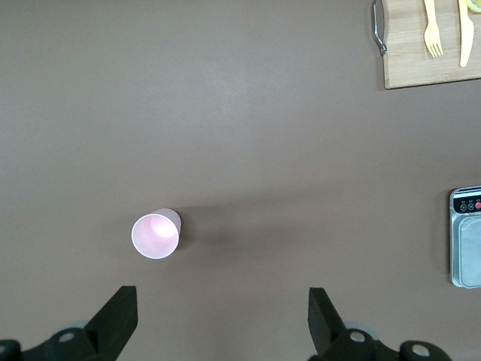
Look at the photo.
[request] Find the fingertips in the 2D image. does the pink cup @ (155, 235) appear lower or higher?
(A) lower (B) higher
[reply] B
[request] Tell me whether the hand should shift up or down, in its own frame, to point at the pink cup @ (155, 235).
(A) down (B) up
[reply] A
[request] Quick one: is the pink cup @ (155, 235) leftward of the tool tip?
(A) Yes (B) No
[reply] A
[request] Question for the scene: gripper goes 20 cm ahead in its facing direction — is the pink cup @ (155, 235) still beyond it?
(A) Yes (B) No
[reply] A
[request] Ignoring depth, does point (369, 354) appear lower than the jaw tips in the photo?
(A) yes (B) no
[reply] A
